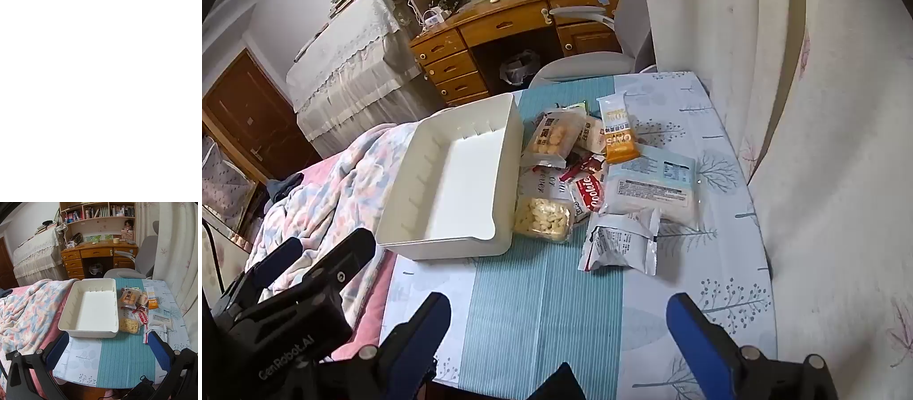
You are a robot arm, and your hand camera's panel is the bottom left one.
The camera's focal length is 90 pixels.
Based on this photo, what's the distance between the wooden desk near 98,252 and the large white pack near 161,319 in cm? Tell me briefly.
About 123.6 cm.
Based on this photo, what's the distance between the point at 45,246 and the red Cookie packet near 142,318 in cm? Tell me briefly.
About 175.9 cm.
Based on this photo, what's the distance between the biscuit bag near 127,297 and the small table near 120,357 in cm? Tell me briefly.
About 28.5 cm.
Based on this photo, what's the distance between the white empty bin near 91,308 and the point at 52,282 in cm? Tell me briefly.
About 74.9 cm.
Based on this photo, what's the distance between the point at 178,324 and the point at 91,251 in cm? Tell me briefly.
About 136.5 cm.
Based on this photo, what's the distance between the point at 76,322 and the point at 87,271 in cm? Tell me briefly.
About 136.0 cm.
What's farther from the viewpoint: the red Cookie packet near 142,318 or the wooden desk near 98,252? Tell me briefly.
The wooden desk is further away.
